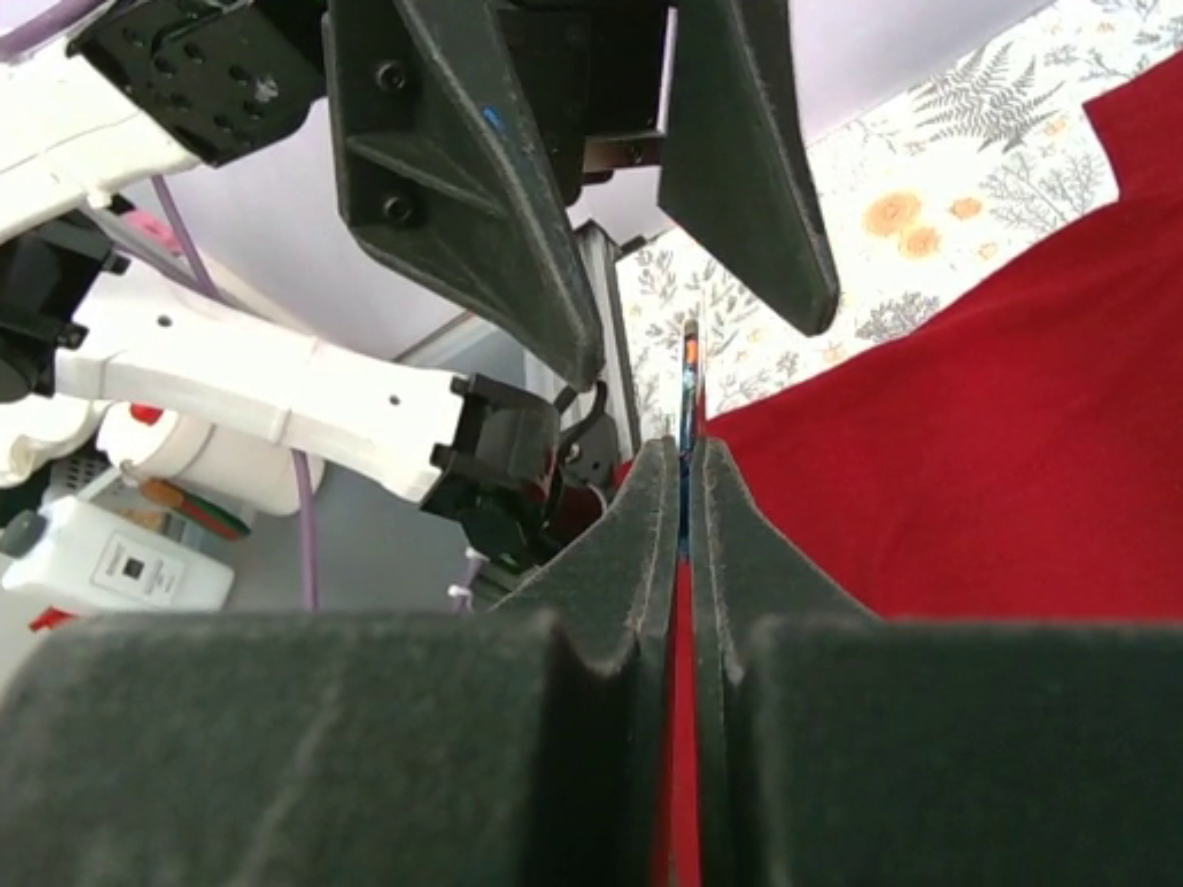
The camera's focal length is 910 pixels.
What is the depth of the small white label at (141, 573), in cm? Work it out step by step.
Physical size ≈ 6.4 cm
Endpoints: (102, 558), (177, 588)
Size in the image = √((177 - 102)² + (588 - 558)²) = 81 px
Distance from the camera = focal length × physical size / size in the image = 910 × 6.4 / 81 = 71.9 cm
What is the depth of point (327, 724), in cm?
3.2
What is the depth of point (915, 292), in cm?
58.8
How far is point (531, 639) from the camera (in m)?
0.04
